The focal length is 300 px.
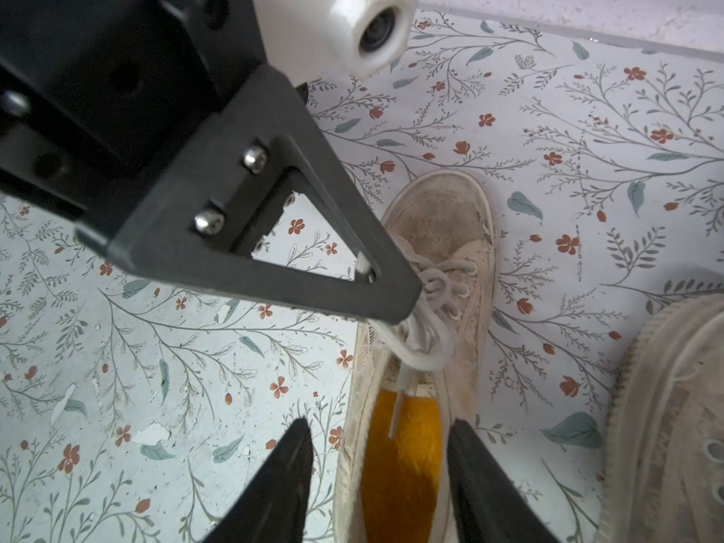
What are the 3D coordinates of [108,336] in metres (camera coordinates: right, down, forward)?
(-0.235, 0.056, 0.299)

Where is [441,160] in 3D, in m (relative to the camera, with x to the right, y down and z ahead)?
(0.079, -0.101, 0.290)

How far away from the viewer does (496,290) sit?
0.231m

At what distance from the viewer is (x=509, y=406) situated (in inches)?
7.86

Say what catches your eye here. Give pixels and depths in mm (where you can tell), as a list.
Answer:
- orange insole (400, 451)
- table (183, 347): 275 mm
- shoe (446, 221): 207 mm

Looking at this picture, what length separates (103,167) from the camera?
0.259 ft

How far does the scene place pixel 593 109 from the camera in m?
0.273

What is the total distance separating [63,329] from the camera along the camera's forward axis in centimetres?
31.5

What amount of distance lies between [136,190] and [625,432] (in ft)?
0.784

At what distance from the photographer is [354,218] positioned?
0.314ft

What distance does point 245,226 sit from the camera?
3.86 inches

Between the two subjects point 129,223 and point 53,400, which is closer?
point 129,223

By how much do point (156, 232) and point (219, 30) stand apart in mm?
48

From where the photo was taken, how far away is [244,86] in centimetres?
8.7

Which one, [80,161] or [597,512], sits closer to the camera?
[80,161]

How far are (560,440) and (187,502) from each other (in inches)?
10.16

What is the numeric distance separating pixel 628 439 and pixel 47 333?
478 millimetres
